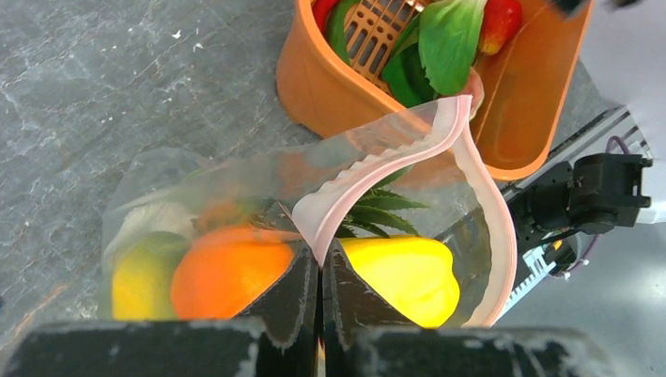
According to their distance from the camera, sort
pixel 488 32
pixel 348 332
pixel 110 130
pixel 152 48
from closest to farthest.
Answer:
pixel 348 332
pixel 110 130
pixel 152 48
pixel 488 32

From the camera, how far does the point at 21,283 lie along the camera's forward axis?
1.131 feet

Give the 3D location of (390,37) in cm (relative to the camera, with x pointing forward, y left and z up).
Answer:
(53.3, -7.4, 19.7)

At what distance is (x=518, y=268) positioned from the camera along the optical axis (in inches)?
21.74

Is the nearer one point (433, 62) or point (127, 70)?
point (127, 70)

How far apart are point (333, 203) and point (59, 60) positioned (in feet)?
1.278

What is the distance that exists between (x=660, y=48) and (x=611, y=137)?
5.80 inches

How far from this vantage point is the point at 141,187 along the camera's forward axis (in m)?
0.397

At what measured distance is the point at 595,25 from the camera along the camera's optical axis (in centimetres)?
68.6

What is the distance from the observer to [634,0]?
0.826ft

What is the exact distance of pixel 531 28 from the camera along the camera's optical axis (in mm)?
518

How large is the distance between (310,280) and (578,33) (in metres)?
0.472

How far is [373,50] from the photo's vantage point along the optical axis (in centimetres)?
51.4

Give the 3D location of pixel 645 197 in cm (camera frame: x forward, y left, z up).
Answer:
(43.8, -33.7, -1.0)

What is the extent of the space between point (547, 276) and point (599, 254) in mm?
118

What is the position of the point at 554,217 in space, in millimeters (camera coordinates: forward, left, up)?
(533, -290, -38)

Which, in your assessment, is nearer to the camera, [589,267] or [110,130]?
[110,130]

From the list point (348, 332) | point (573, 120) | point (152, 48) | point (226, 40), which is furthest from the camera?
point (573, 120)

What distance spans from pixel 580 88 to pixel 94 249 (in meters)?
0.744

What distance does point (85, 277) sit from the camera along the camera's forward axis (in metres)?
0.363

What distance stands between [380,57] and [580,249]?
41.4 cm

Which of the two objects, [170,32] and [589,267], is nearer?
[170,32]

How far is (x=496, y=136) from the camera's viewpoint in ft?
1.506
